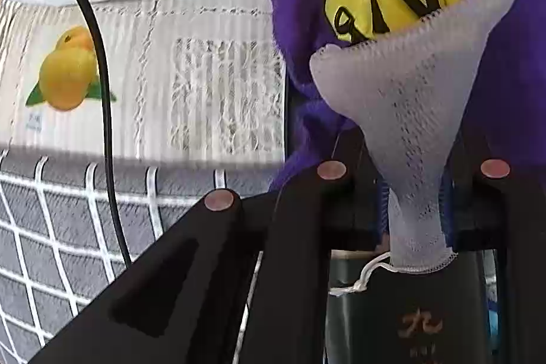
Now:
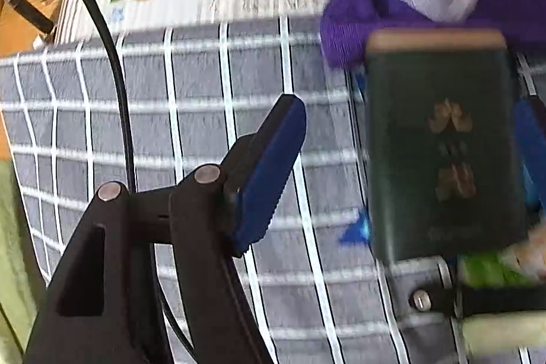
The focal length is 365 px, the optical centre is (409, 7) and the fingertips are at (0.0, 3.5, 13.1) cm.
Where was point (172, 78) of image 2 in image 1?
[100, 226]
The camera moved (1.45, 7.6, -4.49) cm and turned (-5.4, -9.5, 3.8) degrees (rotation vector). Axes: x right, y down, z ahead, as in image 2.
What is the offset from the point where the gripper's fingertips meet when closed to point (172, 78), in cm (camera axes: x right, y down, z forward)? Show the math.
Same point in image 1: (100, 226)
Lens distortion: too large to triangulate
Estimated depth ~ 20.7 cm
Right of the camera ~ -16.2 cm
Down from the camera ~ 4.8 cm
Offset = (right, down, depth) - fingertips = (-16.2, 4.8, 20.7) - (0.0, 3.5, 13.1) = (-16.2, 1.3, 7.6) cm
If I closed now, would that point be between the fingertips? no
